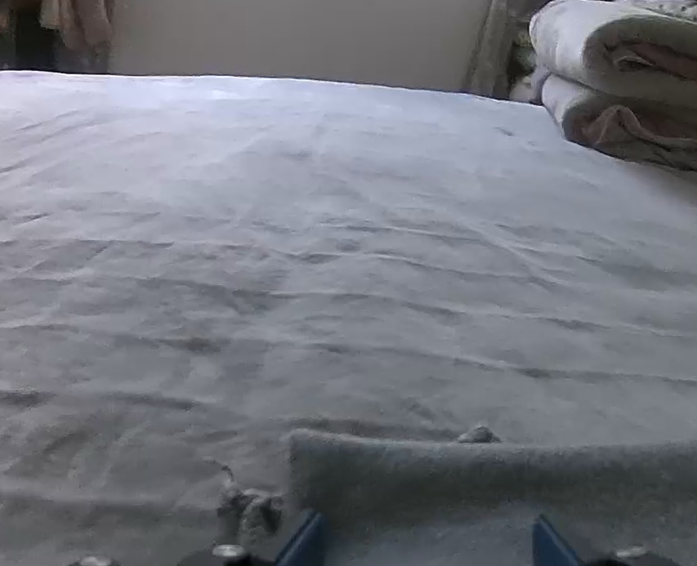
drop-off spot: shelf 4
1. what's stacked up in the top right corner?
folded blankets or quilts
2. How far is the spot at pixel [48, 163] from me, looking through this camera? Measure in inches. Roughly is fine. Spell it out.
Twenty-two inches
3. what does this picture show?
it shows a wide, wrinkled pale sheet with a grey cloth near the gripper at the front and some folded bedding at the back.
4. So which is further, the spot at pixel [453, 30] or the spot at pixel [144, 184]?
The spot at pixel [453, 30]
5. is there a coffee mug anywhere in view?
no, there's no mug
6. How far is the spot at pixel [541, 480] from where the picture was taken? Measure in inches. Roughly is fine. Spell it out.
Seven inches
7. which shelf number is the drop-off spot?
the drop-off spot is shelf 4.
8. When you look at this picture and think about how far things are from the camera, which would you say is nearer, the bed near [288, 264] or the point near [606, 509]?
The point near [606, 509]
